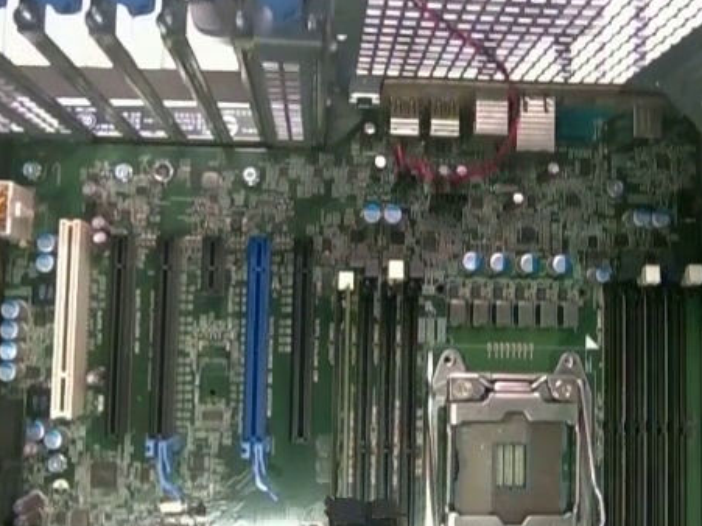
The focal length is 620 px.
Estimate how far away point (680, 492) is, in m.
0.281
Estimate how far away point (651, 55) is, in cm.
22.7
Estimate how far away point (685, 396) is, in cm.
28.4
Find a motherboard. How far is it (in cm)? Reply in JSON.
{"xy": [260, 336], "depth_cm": 27.8}
